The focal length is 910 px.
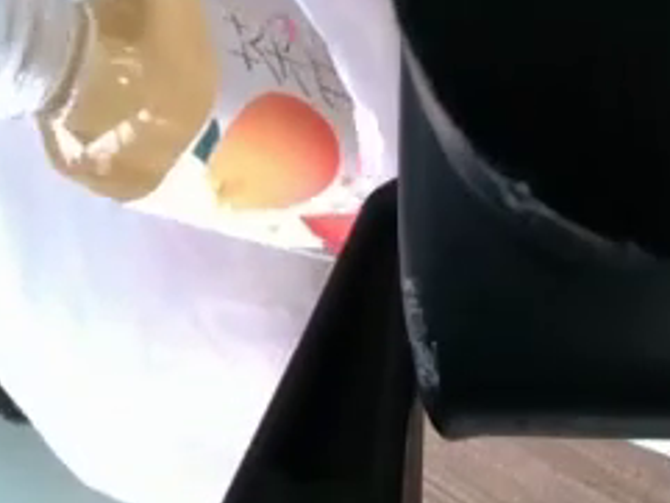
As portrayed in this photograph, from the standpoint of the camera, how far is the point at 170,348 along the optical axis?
0.323m

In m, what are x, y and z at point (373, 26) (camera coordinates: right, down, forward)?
(0.011, -0.059, 0.239)

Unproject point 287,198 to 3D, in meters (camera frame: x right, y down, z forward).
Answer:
(-0.014, -0.016, 0.289)

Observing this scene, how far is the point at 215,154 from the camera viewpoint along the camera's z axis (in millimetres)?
267

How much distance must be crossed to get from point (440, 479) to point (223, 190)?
13.7 cm

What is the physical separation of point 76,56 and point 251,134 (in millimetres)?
50

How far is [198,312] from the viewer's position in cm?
33.1

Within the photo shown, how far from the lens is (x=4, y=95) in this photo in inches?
9.75

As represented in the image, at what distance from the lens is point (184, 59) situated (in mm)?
258

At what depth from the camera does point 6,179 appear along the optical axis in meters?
0.309

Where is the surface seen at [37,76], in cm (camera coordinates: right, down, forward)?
(-7.4, -4.5, 24.6)

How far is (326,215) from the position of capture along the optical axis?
0.299m

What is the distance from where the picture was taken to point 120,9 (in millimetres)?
257

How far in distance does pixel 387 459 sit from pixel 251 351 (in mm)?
256

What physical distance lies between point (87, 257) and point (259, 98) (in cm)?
8.9

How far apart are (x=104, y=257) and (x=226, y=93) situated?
8.6 centimetres

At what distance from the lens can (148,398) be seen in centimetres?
31.0
